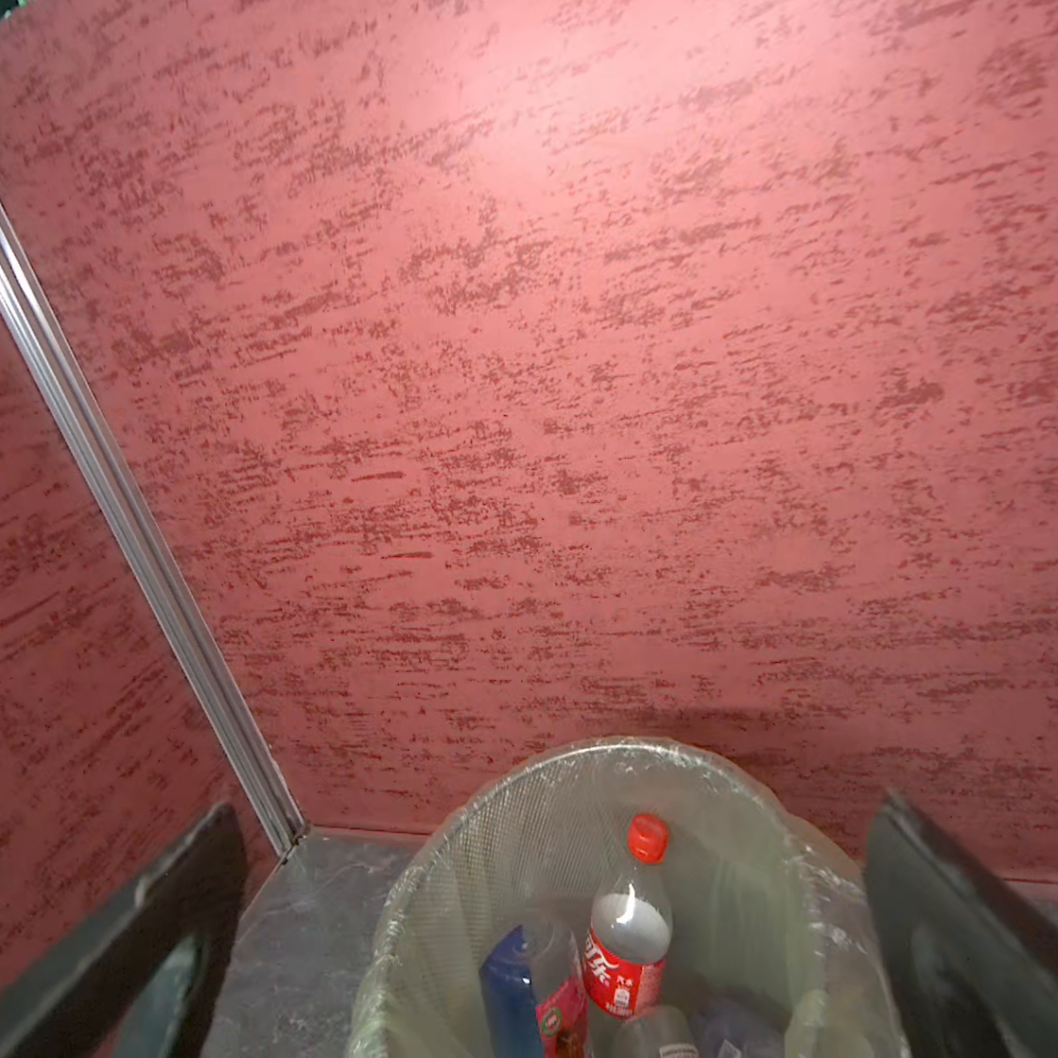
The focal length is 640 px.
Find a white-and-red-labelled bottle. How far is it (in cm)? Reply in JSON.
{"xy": [629, 922], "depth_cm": 47.8}
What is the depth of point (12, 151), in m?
0.632
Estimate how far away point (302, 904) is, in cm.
79.4
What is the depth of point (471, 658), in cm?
70.8
